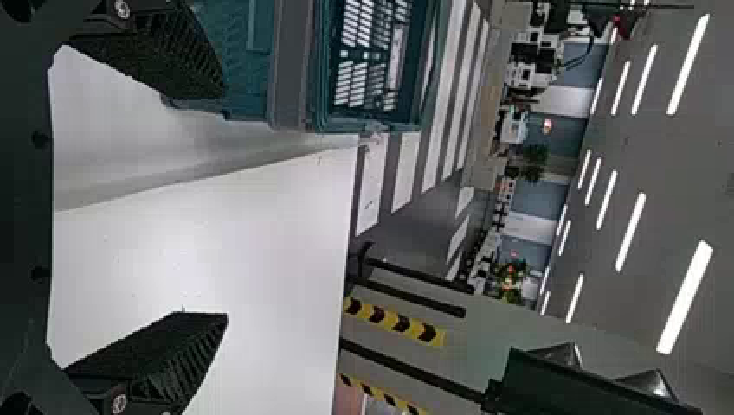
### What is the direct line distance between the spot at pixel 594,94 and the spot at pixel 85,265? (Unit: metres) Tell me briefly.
Around 15.6 meters, point to point.

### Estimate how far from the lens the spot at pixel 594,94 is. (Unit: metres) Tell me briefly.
13.0 meters.

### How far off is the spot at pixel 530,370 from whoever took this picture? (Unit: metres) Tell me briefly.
Its depth is about 1.7 meters.

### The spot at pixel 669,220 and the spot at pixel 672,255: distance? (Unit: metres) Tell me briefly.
They're about 0.5 meters apart.

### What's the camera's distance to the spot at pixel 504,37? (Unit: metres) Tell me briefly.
Somewhere near 6.6 meters.

